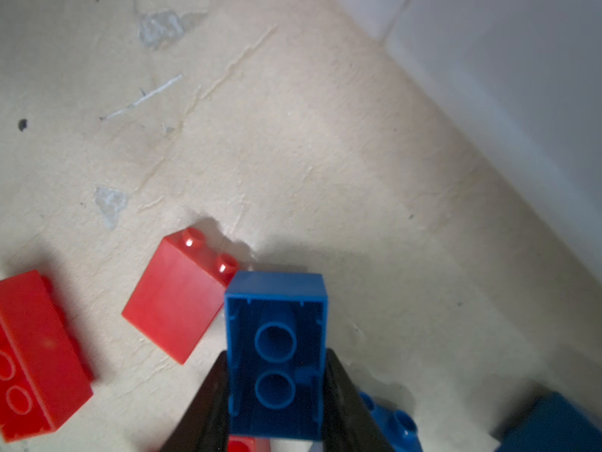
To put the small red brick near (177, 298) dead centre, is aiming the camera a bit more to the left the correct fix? Yes
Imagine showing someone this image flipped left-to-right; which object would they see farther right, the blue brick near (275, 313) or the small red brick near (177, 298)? The small red brick
